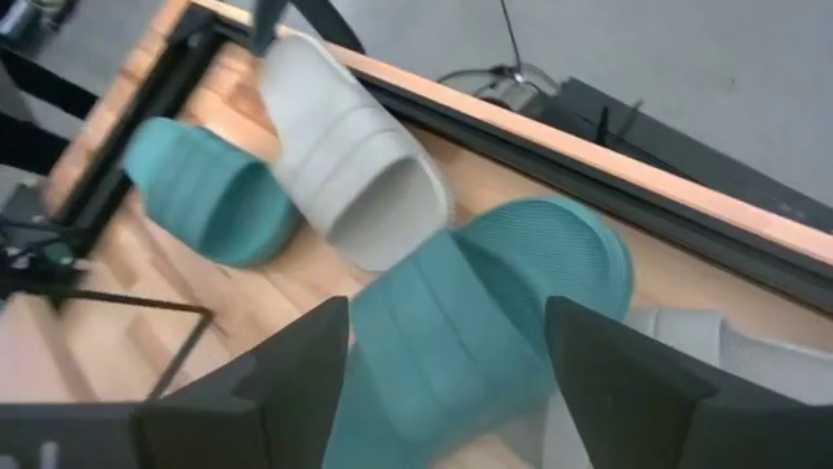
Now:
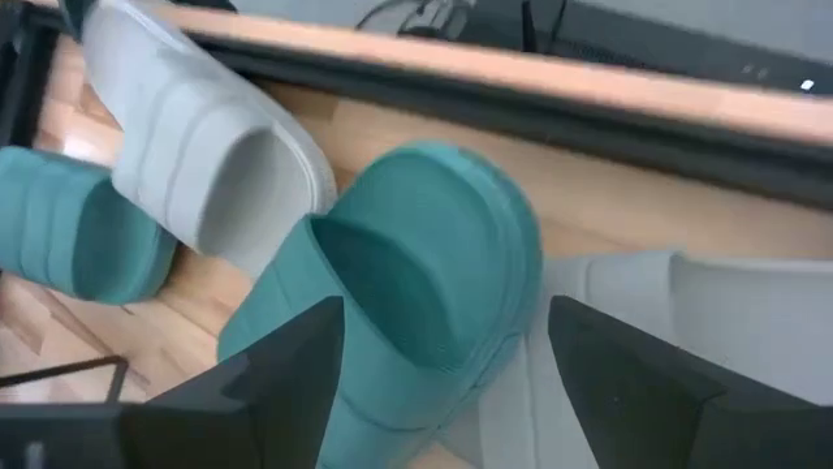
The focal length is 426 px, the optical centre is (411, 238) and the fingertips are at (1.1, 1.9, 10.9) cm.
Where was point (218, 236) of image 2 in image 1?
[343, 229]
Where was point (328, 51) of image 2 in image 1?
[464, 111]
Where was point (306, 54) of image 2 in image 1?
[448, 108]
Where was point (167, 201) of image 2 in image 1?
[316, 192]
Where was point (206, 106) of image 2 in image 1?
[375, 130]
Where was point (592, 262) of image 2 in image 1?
[660, 310]
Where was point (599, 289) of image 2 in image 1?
[664, 331]
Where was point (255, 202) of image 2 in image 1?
[384, 210]
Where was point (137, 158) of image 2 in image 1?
[302, 154]
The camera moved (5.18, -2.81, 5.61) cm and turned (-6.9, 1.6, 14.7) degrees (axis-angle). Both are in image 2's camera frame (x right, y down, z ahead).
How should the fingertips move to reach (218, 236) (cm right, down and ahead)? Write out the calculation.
In image 1: (343, 229)
Lens distortion: small
Without the rotation = (343, 229) rotated by (6.9, -1.6, -14.7) degrees = (324, 197)
Shift in x = 324 - 218 = 106 px
Pixels from centre = 324 - 411 = -87 px
Depth = (focal length · move right - pixels from centre · move ahead) / shift = (426 · 5.18 - (-87) · 5.61) / 106 = (2206.68 - (-488.07)) / 106 = 2694.75 / 106 = 25.4 cm
Right of the camera = (x - centre x) · depth / focal length = (218 - 411) · 25.4 / 426 = -11.5 cm
Down from the camera = (y - centre y) · depth / focal length = (236 - 238) · 25.4 / 426 = -0.1 cm
Offset = (right, down, depth) - fingertips = (-11.5, -0.1, 25.4) - (1.1, 1.9, 10.9) = (-12.6, -2.0, 14.5) cm
Would closing now pinch that exact spot? no
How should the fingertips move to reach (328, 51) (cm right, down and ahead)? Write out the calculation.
In image 1: (464, 111)
Lens distortion: small
Without the rotation = (464, 111) rotated by (6.9, -1.6, -14.7) degrees = (412, 45)
Shift in x = 412 - 328 = 84 px
Pixels from centre = 412 - 411 = 1 px
Depth = (focal length · move right - pixels from centre · move ahead) / shift = (426 · 5.18 - 1 · 5.61) / 84 = (2206.68 - 5.61) / 84 = 2201.07 / 84 = 26.2 cm
Right of the camera = (x - centre x) · depth / focal length = (328 - 411) · 26.2 / 426 = -5.1 cm
Down from the camera = (y - centre y) · depth / focal length = (51 - 238) · 26.2 / 426 = -11.5 cm
Offset = (right, down, depth) - fingertips = (-5.1, -11.5, 26.2) - (1.1, 1.9, 10.9) = (-6.2, -13.4, 15.3) cm
Would closing now pinch that exact spot? no
